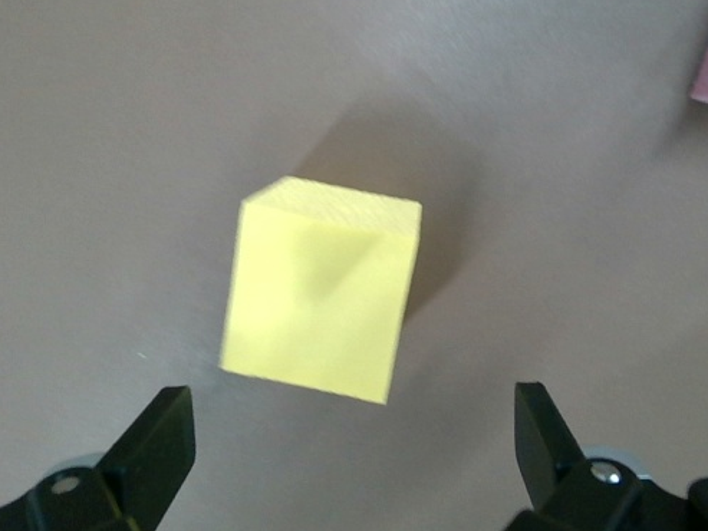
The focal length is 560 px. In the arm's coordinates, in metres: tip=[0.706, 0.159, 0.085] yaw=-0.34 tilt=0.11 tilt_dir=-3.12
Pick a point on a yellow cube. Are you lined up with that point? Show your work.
Yellow cube: pixel (319, 289)
Where the gripper would land: (368, 350)
Error right in the picture ≈ -0.017 m
Error up in the picture ≈ 0.023 m
Picture right, in the arm's axes = (cos(yaw), sin(yaw)) = (cos(-0.34), sin(-0.34)) = (0.943, -0.333)
Picture up, in the arm's axes = (-sin(yaw), cos(yaw)) = (0.333, 0.943)
Move = error right × picture right + error up × picture up = -0.017 × (0.943, -0.333) + 0.023 × (0.333, 0.943) = (-0.008, 0.027) m
Goal = tip + move = (0.706, 0.159) + (-0.008, 0.027) = (0.698, 0.186) m
Distance to move = √((-0.008)² + 0.027²) = 0.028 m
Lined up (within 0.02 m)? 0.028 ≥ 0.02, so no
